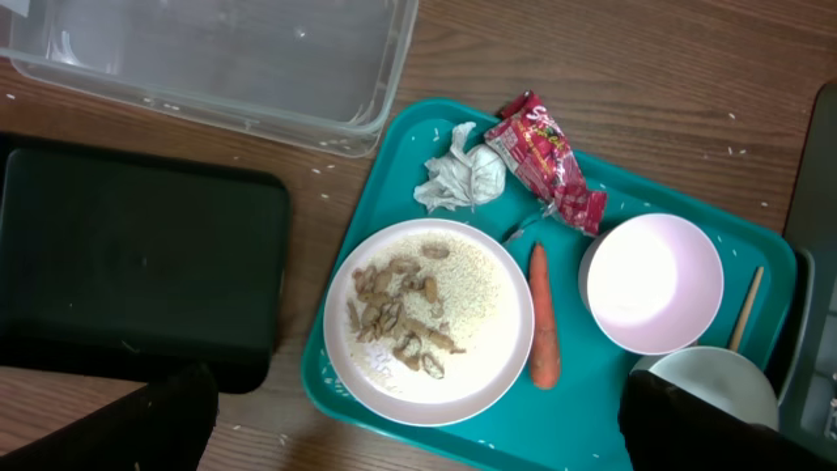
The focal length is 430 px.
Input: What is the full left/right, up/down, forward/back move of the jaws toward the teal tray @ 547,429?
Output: Head 12.3cm right, 27.4cm down and 21.3cm forward.
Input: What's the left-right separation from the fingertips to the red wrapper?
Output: 9.2cm right, more or less.
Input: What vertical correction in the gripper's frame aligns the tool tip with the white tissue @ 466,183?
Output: Move 4.7cm down.
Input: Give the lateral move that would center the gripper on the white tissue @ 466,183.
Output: About 3.9cm right, I think.
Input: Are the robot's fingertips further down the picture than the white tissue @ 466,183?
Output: Yes.
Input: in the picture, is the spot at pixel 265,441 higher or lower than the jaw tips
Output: In the picture, the spot at pixel 265,441 appears lower than the jaw tips.
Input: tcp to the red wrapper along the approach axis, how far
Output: Roughly 29.1cm.
